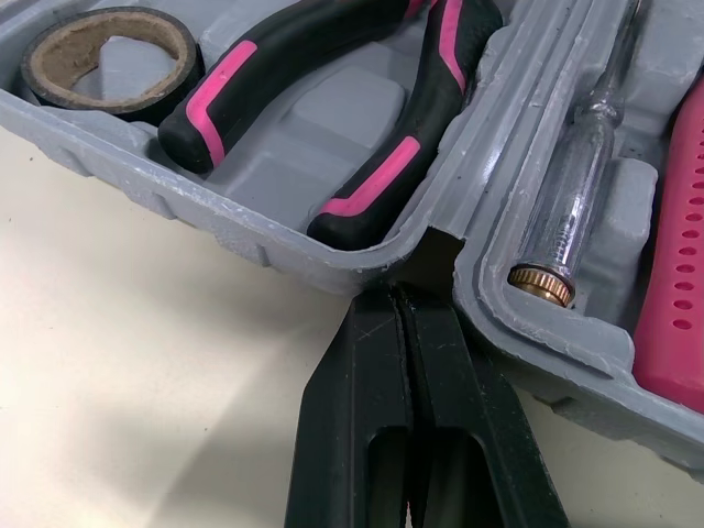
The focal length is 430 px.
<question>What's the distance between the spot near x=678, y=275 and the pliers near x=407, y=143? In centimeters, please.</question>
<answer>Close to 5.9 cm.</answer>
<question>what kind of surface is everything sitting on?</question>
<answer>it's all on a plain, pale cream-coloured surface.</answer>
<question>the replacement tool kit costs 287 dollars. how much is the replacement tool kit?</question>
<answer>the replacement tool kit costs 287 dollars.</answer>
<question>Is the spot near x=678, y=275 or the tape roll near x=180, y=81 the nearer one?</question>
<answer>The spot near x=678, y=275 is in front.</answer>
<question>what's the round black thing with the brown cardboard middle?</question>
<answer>a roll of black tape</answer>
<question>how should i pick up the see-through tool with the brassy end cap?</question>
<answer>grip it gently around its clear handle and lift it straight up out of its slot.</answer>
